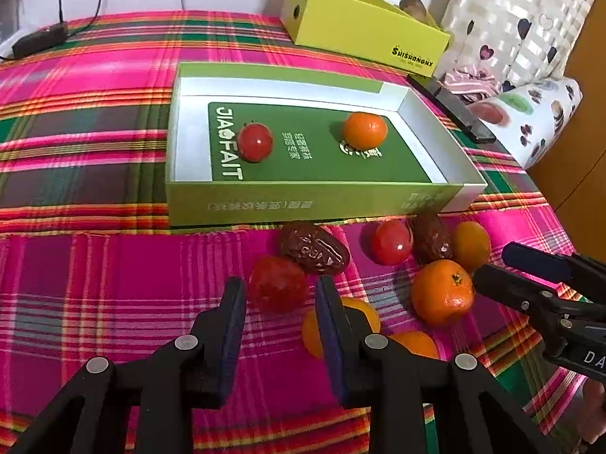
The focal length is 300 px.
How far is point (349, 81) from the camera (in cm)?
27.8
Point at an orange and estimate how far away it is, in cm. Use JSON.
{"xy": [443, 290], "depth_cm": 14.4}
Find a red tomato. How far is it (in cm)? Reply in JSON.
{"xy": [278, 281], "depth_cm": 13.7}
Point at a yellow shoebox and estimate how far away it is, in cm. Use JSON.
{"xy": [343, 7], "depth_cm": 36.2}
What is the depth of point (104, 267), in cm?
14.0
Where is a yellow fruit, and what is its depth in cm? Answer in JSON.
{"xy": [470, 237], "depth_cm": 17.7}
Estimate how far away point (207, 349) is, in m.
0.078
